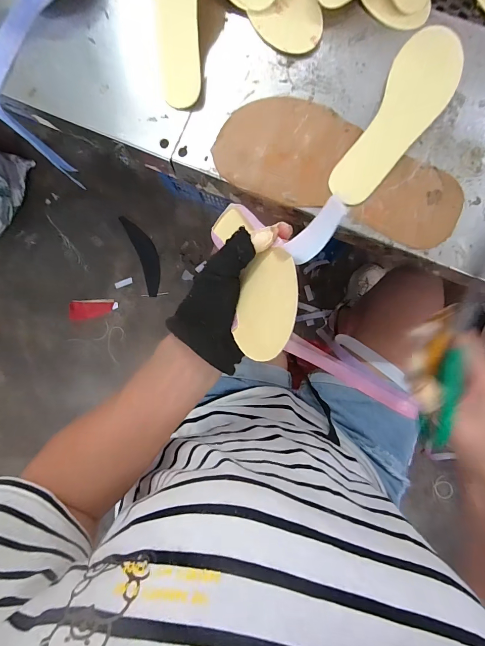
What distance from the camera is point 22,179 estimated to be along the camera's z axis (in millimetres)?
1012

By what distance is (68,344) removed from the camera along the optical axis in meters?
1.106

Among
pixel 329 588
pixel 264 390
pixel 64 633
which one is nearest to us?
pixel 64 633

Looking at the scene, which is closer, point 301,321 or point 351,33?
point 351,33

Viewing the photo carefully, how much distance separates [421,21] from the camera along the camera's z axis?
30.3cm

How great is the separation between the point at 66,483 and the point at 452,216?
0.426 meters

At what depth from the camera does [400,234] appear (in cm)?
30.7

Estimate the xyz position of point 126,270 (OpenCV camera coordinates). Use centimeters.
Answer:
(-40.8, -18.3, 106.5)

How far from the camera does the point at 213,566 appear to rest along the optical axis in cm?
13.9

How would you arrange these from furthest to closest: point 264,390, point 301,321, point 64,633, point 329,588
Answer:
1. point 301,321
2. point 264,390
3. point 329,588
4. point 64,633

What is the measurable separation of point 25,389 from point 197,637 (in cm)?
129.2

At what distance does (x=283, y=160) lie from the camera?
12.40 inches

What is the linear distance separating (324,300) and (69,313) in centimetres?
88.3

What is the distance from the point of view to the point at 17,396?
1136mm

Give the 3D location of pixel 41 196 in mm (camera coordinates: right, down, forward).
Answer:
(-695, -437, 1048)

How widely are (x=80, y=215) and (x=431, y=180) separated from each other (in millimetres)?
1100

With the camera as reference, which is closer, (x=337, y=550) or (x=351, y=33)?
(x=337, y=550)

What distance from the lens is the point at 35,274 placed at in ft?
3.542

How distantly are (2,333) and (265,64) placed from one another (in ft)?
4.038

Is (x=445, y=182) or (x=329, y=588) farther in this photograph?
(x=445, y=182)

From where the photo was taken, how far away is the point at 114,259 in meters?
1.062

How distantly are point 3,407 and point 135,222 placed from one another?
849 mm

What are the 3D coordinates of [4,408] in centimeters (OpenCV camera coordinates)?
(-89.4, 32.0, 114.1)
